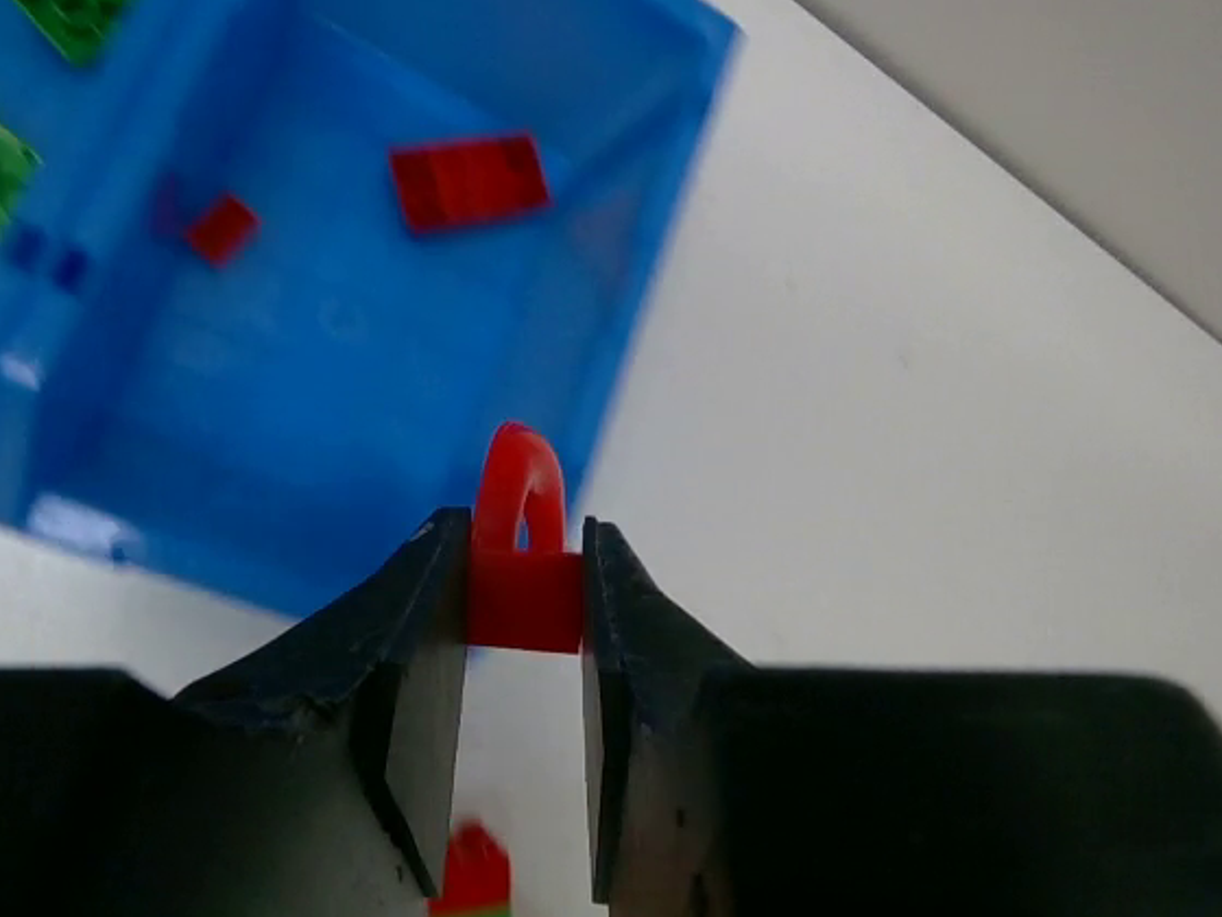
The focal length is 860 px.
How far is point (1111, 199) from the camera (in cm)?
51.0
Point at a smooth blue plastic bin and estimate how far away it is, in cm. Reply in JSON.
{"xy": [241, 429], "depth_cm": 32.2}
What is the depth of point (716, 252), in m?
0.424
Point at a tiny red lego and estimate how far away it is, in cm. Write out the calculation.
Position in the image: (474, 182)
Edge pixels: (397, 193), (542, 173)
Apparent span = sqrt((542 - 397)**2 + (193 - 173)**2) = 146 px
True span ~ 6.2 cm
Depth = focal length * true span / apparent span = 860 * 6.2 / 146 = 36.5 cm
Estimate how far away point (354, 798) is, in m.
0.068
